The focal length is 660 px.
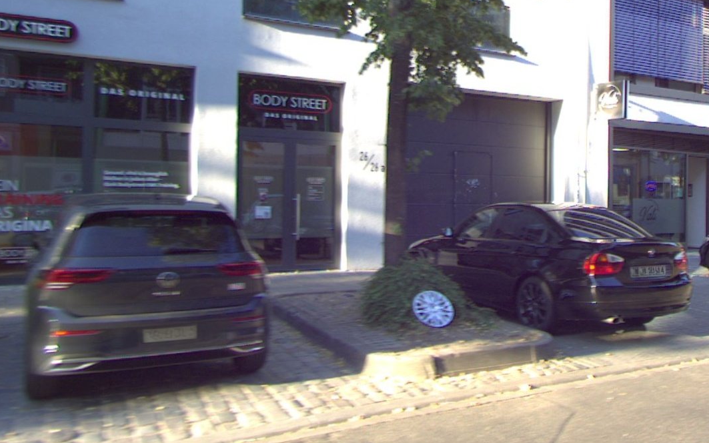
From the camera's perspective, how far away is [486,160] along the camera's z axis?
14178 mm

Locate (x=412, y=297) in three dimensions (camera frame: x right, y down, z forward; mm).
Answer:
(603, 740, 6684)

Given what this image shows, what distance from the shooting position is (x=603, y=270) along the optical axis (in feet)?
21.6

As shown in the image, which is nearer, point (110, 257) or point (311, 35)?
point (110, 257)

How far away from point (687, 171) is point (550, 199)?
19.3 feet

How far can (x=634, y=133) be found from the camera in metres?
15.3

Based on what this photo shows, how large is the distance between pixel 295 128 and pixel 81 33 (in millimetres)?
3581

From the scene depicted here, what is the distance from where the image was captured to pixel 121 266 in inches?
195

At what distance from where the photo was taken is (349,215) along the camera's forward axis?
12506mm

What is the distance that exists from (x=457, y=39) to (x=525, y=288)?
3.15m

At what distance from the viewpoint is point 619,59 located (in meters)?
14.9

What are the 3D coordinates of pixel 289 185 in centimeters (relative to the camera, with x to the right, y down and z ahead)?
(-113, -63, 1223)

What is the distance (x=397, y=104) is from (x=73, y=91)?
6.07 metres

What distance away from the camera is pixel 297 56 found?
12.0m

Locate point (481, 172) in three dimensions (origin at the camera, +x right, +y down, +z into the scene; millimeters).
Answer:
(2775, -1022, 14131)

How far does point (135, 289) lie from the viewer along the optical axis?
5.02m

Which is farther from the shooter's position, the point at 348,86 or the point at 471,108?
the point at 471,108

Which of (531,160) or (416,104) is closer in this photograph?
(416,104)

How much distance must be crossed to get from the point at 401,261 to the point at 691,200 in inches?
543

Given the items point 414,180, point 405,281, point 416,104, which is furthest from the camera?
point 414,180

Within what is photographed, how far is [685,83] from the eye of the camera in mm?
16140

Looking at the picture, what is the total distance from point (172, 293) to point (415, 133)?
29.9ft

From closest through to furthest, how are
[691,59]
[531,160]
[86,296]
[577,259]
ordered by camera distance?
[86,296], [577,259], [531,160], [691,59]
